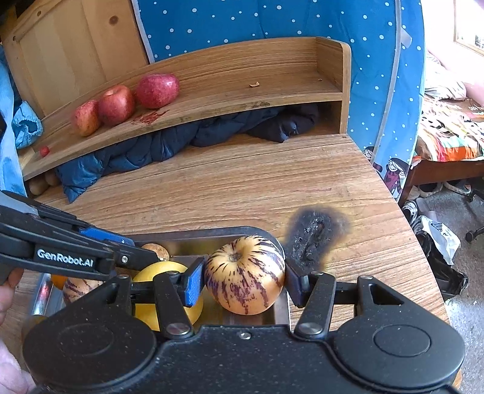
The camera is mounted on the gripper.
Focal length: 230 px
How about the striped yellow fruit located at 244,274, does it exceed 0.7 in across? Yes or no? yes
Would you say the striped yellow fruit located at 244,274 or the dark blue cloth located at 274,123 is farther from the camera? the dark blue cloth
